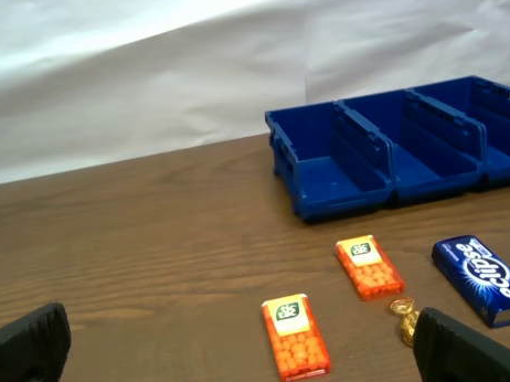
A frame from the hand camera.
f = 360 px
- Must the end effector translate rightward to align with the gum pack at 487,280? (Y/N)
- Y
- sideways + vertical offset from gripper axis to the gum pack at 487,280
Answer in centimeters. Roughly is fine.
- right by 18 cm, down by 10 cm
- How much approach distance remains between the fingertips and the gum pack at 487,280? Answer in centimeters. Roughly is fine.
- ~15 cm
